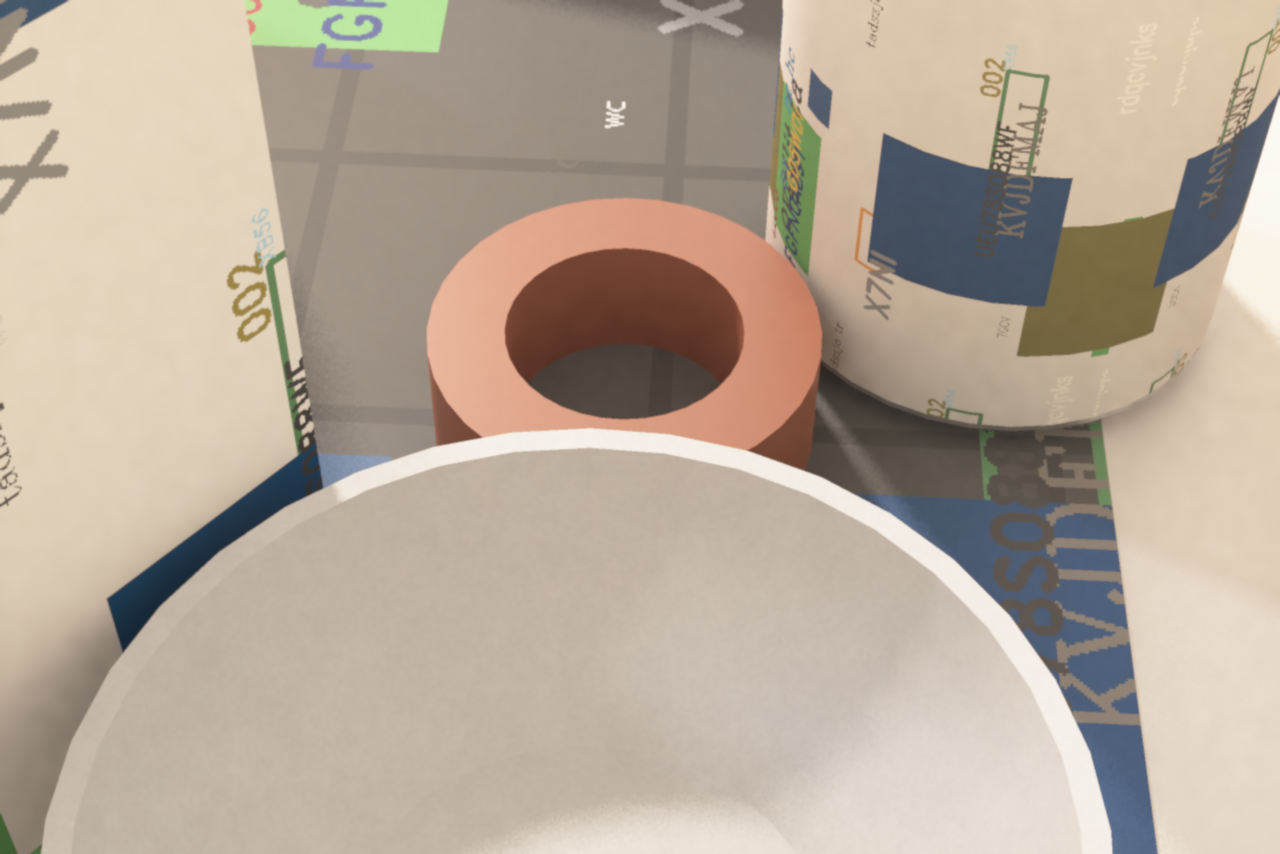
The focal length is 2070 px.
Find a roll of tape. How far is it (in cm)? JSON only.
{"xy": [628, 298], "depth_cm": 29.3}
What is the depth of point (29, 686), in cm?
22.6
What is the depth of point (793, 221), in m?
0.283
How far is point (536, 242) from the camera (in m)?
0.287
